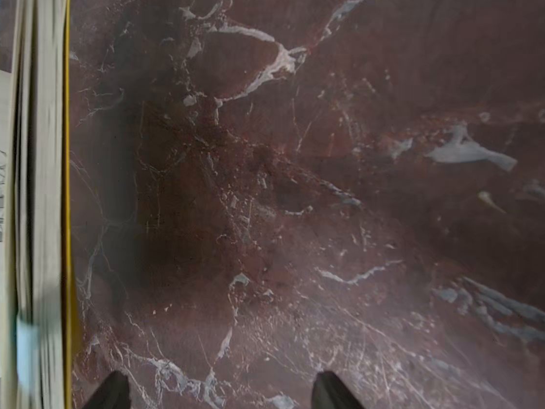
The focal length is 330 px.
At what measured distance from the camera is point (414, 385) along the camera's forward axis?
14.7 cm

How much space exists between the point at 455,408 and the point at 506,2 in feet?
0.457

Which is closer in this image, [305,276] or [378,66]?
[378,66]

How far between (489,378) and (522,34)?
0.371 feet

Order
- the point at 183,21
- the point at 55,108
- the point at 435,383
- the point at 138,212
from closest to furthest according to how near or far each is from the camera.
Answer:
the point at 55,108, the point at 435,383, the point at 183,21, the point at 138,212

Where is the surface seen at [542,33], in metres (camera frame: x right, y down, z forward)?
(0.088, -0.053, 0.124)

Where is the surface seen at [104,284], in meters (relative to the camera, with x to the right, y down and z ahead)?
(-0.154, 0.068, 0.277)

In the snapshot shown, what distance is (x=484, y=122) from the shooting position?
5.24 inches

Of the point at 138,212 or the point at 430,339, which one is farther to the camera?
the point at 138,212

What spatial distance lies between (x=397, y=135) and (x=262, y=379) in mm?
138

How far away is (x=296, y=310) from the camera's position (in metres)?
0.175

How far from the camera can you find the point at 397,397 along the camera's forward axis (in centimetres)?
15.0

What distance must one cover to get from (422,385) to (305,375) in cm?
5.3

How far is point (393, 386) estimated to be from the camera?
15.1 cm

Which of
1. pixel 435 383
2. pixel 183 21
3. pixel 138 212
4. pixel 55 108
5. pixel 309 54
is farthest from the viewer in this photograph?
pixel 138 212

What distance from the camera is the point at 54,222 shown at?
0.393 ft

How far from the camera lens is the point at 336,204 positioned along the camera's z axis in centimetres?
16.3

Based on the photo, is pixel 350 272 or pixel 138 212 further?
pixel 138 212

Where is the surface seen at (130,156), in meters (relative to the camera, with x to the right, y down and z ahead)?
(-0.117, -0.037, 0.253)

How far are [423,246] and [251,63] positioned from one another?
0.409 feet

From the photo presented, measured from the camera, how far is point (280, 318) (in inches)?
7.11

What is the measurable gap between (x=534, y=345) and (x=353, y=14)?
5.45 inches

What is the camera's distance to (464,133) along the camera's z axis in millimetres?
136
